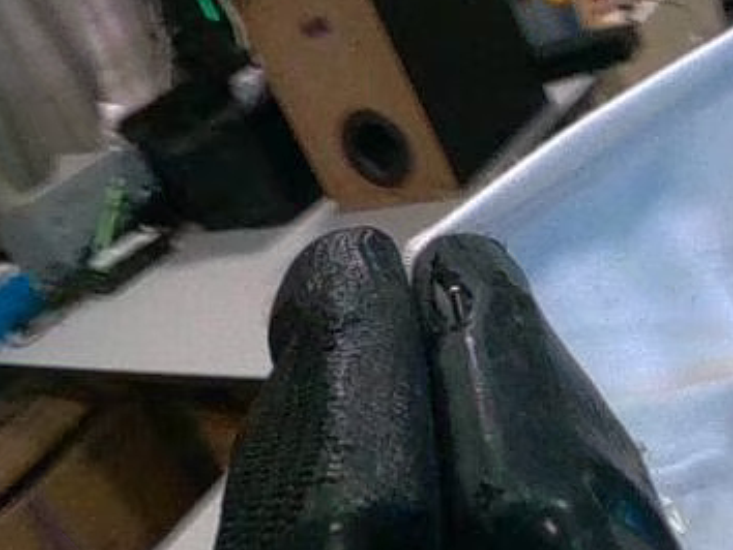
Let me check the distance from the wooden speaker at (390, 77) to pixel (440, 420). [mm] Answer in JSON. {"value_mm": 904}
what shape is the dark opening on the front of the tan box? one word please round
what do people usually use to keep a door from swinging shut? a doorstop
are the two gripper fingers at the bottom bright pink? no, they're black
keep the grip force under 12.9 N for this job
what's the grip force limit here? 12.9 N
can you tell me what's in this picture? two dark gripper fingers point toward a cluttered white table with a tan and black speaker-like box, a dark container and some light blue material on the right.
